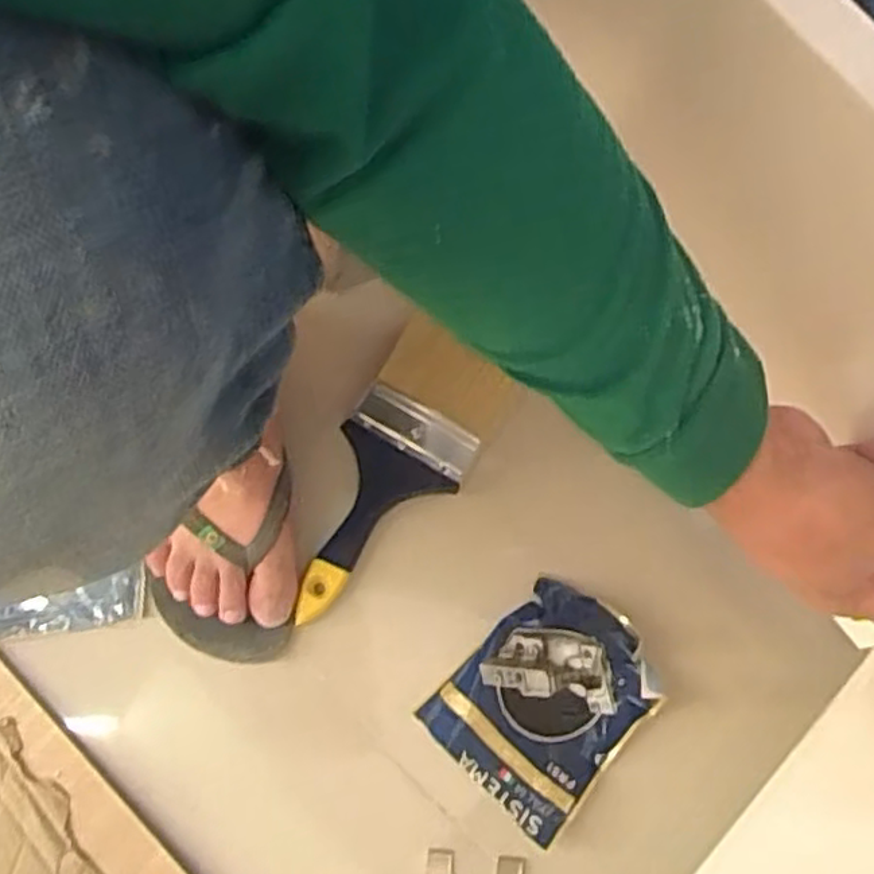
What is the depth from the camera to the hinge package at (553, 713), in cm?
57.1
